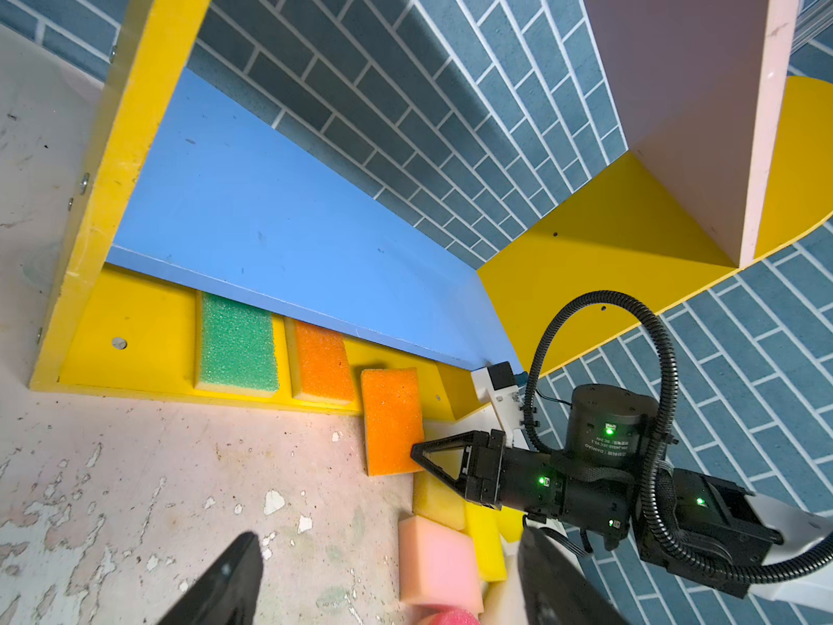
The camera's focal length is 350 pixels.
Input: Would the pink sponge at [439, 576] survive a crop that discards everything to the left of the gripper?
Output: yes
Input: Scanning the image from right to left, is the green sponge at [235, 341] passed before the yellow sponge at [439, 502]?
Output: no
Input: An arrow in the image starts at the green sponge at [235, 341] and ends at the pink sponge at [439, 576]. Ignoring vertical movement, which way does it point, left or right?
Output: right
